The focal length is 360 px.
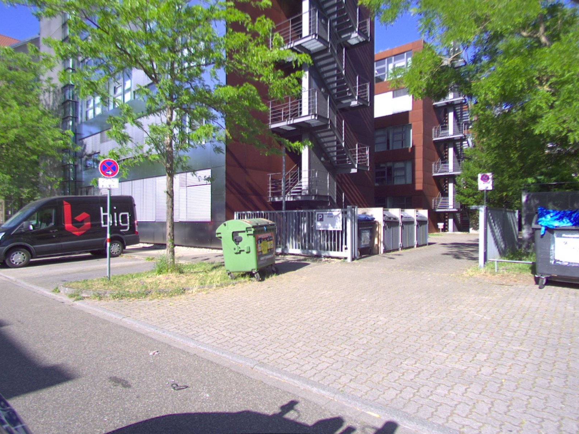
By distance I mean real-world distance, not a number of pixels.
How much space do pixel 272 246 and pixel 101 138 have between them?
18.5m

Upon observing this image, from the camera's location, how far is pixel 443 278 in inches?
336

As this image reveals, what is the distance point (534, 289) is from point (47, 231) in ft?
47.1

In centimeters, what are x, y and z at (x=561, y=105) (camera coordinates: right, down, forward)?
(440, -176, 601)

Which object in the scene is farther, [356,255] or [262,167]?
[262,167]

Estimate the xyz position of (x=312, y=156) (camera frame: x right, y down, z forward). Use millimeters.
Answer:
(1056, -2741, 16889)

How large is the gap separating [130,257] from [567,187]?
681 inches

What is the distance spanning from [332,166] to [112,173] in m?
11.8

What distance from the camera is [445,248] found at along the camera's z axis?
16630 millimetres

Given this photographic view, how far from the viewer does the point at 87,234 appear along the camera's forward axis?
13.7 metres

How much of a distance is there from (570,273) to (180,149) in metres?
8.95

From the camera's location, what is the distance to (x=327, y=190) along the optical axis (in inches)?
616

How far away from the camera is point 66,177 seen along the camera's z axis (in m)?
25.3

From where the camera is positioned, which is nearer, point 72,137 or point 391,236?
point 391,236

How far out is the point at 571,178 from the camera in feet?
46.7

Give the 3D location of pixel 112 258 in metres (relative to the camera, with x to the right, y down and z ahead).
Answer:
(-7.21, 1.65, 14.42)

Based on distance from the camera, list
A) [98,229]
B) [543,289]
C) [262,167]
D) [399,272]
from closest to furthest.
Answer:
[543,289], [399,272], [98,229], [262,167]

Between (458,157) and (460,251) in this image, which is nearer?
(460,251)

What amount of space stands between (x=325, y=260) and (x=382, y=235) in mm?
2786

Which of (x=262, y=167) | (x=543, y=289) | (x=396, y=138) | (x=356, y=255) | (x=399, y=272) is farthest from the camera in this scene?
(x=396, y=138)

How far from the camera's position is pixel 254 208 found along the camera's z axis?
52.3ft

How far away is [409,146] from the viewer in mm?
33842

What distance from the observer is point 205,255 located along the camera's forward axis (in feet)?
45.7
